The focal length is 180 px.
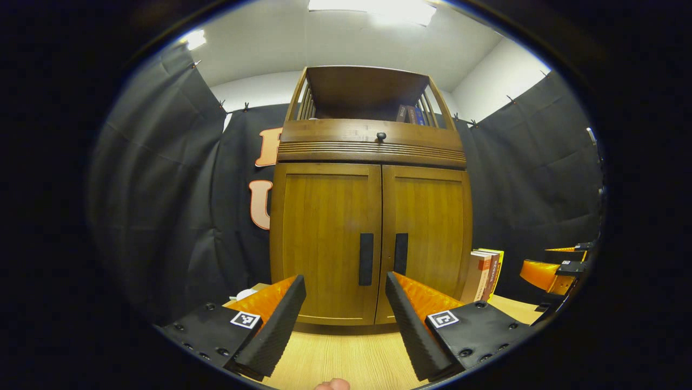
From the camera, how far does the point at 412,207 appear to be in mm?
424

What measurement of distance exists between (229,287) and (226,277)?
0.267ft

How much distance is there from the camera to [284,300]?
9.4 cm

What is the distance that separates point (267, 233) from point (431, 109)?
1.155 meters

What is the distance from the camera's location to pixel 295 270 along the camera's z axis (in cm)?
38.7

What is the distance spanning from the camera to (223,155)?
0.934 m

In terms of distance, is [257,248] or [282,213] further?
[257,248]

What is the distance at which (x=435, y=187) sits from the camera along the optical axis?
1.414 feet

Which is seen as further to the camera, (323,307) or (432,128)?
(432,128)

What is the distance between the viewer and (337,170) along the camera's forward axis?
1.414 feet

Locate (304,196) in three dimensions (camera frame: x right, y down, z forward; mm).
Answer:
(-100, -3, 419)

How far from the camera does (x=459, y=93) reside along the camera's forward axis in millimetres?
1347

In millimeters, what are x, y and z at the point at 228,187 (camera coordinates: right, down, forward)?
(-757, -80, 948)

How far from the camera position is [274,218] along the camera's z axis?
403 millimetres

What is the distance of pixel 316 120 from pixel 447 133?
41.9cm

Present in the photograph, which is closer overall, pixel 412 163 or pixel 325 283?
pixel 325 283

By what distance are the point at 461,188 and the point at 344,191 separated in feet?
1.116

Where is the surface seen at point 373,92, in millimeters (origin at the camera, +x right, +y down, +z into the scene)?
(154, -629, 749)

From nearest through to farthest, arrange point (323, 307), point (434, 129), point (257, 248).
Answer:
point (323, 307) → point (434, 129) → point (257, 248)

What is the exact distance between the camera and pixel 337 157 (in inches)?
17.24

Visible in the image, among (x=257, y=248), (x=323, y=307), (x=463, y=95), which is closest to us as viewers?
(x=323, y=307)

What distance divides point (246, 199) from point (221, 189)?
188 millimetres

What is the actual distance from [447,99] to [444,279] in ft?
6.910
